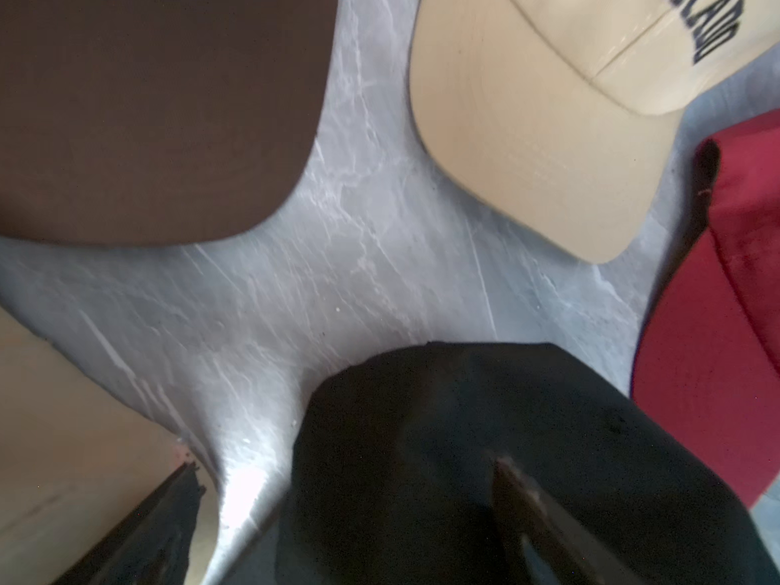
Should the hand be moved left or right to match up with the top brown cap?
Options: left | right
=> left
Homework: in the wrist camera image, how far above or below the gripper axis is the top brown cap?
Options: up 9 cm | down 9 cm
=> up 9 cm
